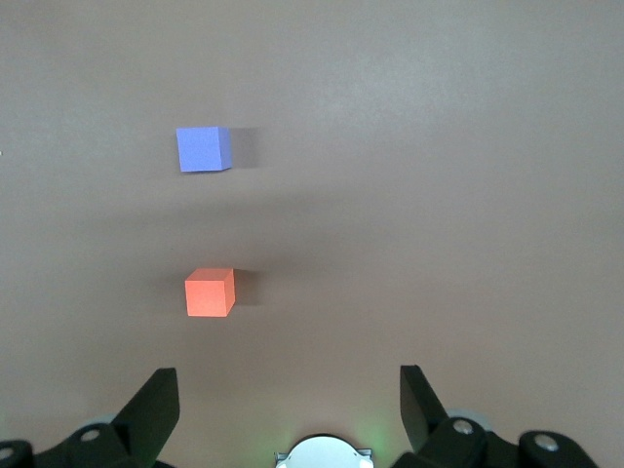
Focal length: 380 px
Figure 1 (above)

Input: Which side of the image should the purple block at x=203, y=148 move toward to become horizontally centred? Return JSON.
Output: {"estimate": "right"}
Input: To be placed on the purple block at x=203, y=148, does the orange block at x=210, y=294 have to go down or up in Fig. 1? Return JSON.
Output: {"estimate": "up"}
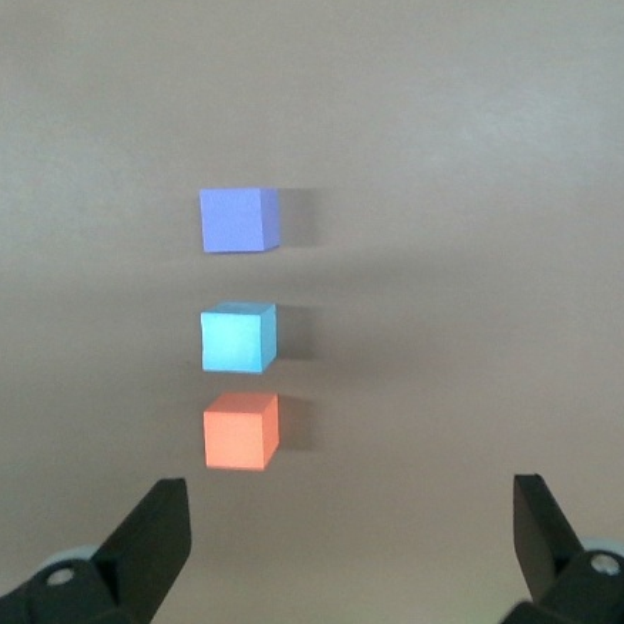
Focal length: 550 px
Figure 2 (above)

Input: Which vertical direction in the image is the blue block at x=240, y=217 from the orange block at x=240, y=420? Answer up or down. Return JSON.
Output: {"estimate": "up"}
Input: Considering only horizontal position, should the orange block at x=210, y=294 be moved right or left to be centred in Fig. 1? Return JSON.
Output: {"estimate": "right"}
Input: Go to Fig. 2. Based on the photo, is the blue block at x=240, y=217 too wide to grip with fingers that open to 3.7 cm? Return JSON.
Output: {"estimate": true}
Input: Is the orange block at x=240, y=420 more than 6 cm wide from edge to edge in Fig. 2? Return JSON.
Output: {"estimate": true}
